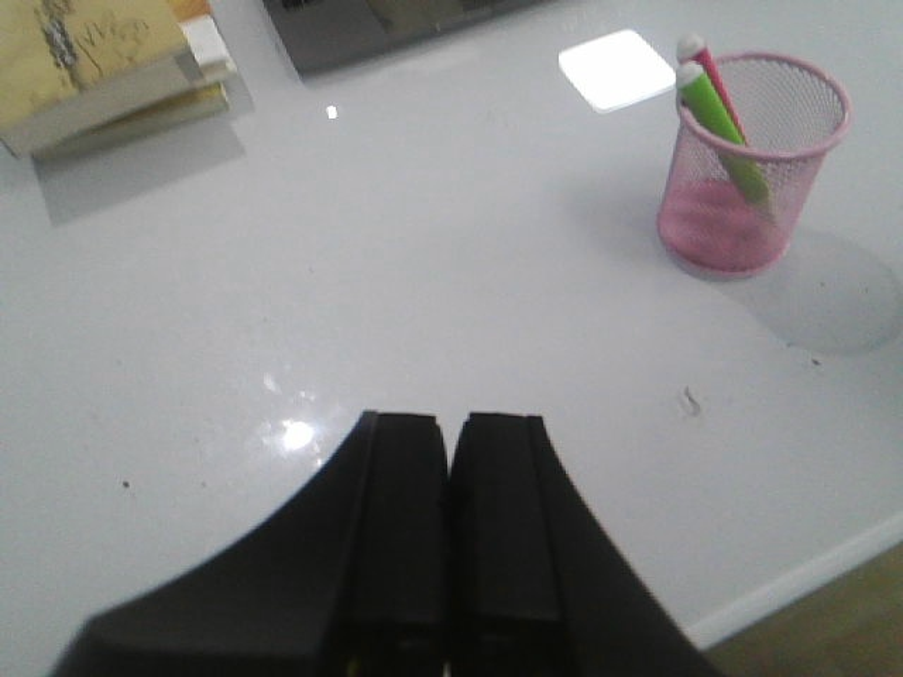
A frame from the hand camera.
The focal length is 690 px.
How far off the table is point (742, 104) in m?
Roughly 0.068 m.
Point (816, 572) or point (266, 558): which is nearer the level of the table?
Point (816, 572).
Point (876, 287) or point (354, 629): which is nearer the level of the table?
Point (876, 287).
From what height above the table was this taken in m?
Roughly 0.346 m.
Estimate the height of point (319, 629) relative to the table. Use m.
Roughly 0.280 m.
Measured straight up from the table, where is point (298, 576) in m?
Roughly 0.274 m.
